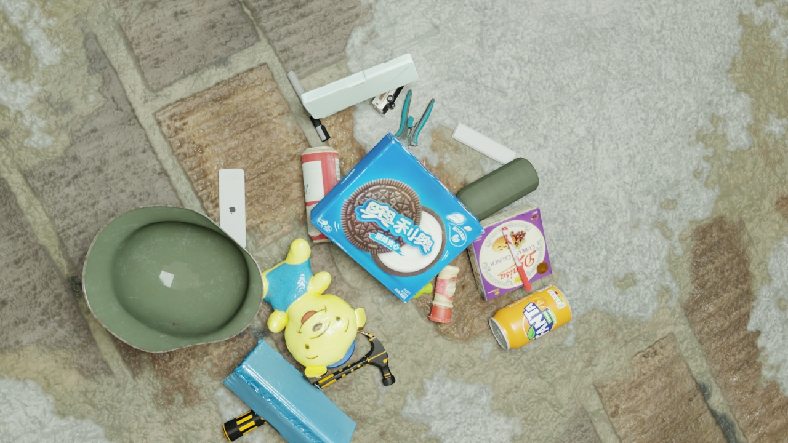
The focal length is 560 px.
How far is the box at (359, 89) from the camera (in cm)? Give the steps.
Edge pixels: (305, 108), (415, 66)
Actual size across the line of sight: about 20.5 cm
Apparent size = sqrt((415 - 305)^2 + (108 - 66)^2) = 118 px
Depth = focal length * actual size / apparent size = 560 * 20.5 / 118 = 97.3 cm
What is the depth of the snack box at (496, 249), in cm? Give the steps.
Edge pixels: (471, 264), (545, 238)
Actual size across the line of sight: about 14.8 cm
Apparent size = sqrt((545 - 471)^2 + (264 - 238)^2) = 78 px
Depth = focal length * actual size / apparent size = 560 * 14.8 / 78 = 106.3 cm
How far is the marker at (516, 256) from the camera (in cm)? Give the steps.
Edge pixels: (503, 227), (529, 291)
Actual size across the line of sight: about 12.8 cm
Apparent size = sqrt((529 - 503)^2 + (291 - 227)^2) = 69 px
Depth = focal length * actual size / apparent size = 560 * 12.8 / 69 = 103.9 cm
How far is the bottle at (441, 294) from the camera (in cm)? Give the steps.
Edge pixels: (448, 265), (438, 322)
Actual size across the line of sight: about 11.0 cm
Apparent size = sqrt((448 - 438)^2 + (322 - 265)^2) = 58 px
Depth = focal length * actual size / apparent size = 560 * 11.0 / 58 = 106.2 cm
